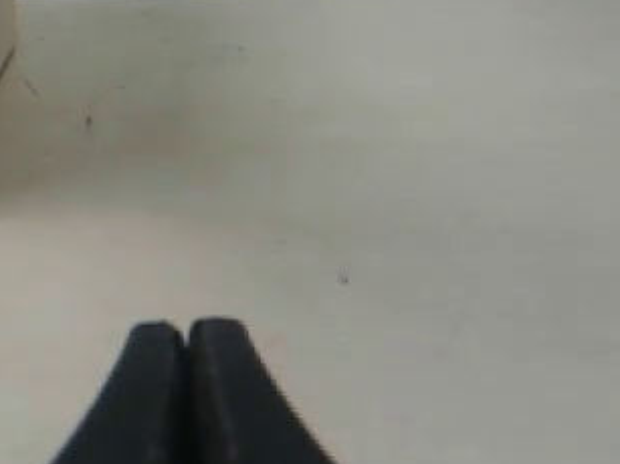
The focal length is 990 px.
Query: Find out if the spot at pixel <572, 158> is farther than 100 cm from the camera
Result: No
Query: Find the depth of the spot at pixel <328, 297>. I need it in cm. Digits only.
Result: 42.7
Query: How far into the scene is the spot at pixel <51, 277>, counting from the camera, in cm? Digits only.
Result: 43.0
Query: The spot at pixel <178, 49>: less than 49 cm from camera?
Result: No
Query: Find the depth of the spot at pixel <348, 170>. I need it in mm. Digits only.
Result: 505
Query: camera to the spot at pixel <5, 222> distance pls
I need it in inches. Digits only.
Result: 18.1
